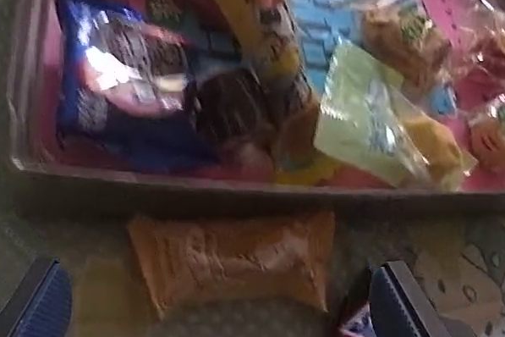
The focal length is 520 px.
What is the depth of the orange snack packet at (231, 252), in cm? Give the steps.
True size ~ 3.0 cm
Endpoints: (231, 220), (233, 302)
Apparent size = sqrt((233 - 231)**2 + (302 - 220)**2) = 82 px
Depth = focal length * true size / apparent size = 520 * 3.0 / 82 = 19.0 cm
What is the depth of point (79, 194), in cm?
16.4
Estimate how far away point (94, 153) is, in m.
0.175
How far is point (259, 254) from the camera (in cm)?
17.8
